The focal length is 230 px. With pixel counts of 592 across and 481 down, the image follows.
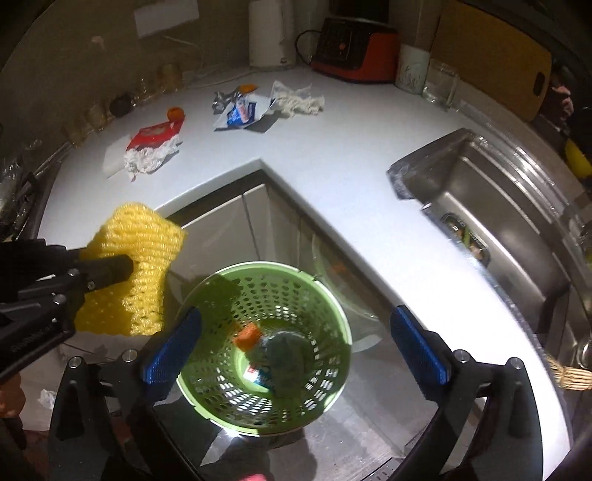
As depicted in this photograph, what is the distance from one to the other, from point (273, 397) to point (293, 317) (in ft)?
0.652

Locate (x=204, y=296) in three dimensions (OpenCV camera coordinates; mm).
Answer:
(-149, 86, 349)

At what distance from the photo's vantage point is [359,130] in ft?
1.026

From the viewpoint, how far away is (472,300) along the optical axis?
16.4cm

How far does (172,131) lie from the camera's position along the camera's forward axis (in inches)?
12.19

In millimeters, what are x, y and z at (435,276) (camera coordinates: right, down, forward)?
(128, 30, 179)

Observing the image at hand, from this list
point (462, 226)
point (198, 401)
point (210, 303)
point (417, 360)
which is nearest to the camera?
point (417, 360)

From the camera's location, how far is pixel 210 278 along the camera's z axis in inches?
13.55

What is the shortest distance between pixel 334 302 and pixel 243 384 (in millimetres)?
325

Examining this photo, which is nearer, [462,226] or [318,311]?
[318,311]

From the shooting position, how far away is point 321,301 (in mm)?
346

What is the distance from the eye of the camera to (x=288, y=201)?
293 millimetres

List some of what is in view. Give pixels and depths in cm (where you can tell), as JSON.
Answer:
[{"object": "net", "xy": [137, 266]}, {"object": "small carton", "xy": [255, 373], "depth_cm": 46.4}, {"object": "grey-blue cloth", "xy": [285, 355], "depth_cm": 48.4}, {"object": "orange scrap", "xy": [248, 334], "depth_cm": 50.0}, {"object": "basket", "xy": [329, 299], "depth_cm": 32.8}, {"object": "sink", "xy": [500, 207]}]

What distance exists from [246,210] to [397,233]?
0.730 feet

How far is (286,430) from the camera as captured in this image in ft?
0.737

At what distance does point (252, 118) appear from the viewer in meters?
0.280

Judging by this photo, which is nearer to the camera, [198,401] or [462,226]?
[198,401]

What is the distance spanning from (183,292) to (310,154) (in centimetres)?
30.8
